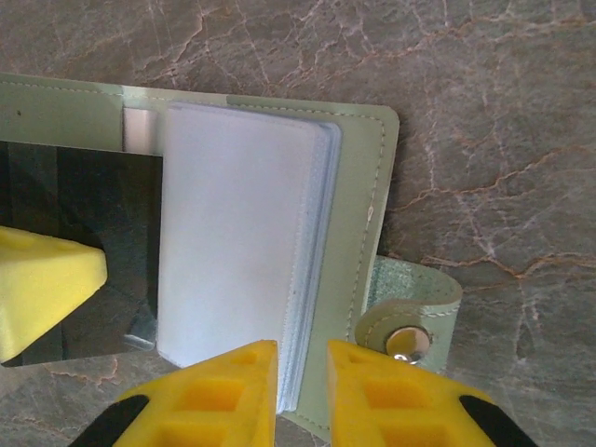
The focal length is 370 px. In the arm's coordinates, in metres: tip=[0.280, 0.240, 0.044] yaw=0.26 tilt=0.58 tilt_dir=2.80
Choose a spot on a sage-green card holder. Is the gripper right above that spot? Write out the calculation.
Sage-green card holder: at (371, 297)
Spot straight below the gripper: (337, 325)
Error right in the picture ≈ 0.009 m
Error up in the picture ≈ 0.009 m
Picture right, in the arm's axes = (cos(yaw), sin(yaw)) = (cos(0.26), sin(0.26)) = (0.966, 0.257)
Picture up, in the arm's axes = (-sin(yaw), cos(yaw)) = (-0.257, 0.966)
Move = error right * picture right + error up * picture up = 0.009 * (0.966, 0.257) + 0.009 * (-0.257, 0.966) = (0.006, 0.011) m
Goal = tip + move = (0.280, 0.240) + (0.006, 0.011) = (0.286, 0.251) m
Length of the move = sqrt(0.006^2 + 0.011^2) = 0.013 m
Lined up (within 0.02 m)? 0.013 < 0.02, so yes
